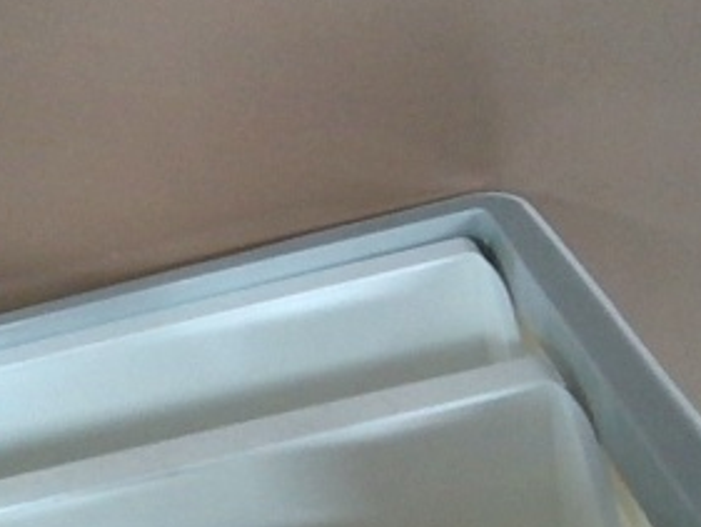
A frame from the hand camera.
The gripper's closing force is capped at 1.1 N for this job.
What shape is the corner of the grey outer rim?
It is a bend with a rounded tip.
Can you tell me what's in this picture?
It shows a close-up of a grey-rimmed tray or bin holding pale, white-looking pieces with rounded corners, against a plain brownish surface.
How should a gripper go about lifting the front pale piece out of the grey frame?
Grip it gently by its raised top edge and lift slowly so it doesn't catch on the piece behind it or the frame.
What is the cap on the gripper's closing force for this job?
1.1 N
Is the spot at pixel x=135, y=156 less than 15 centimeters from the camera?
no
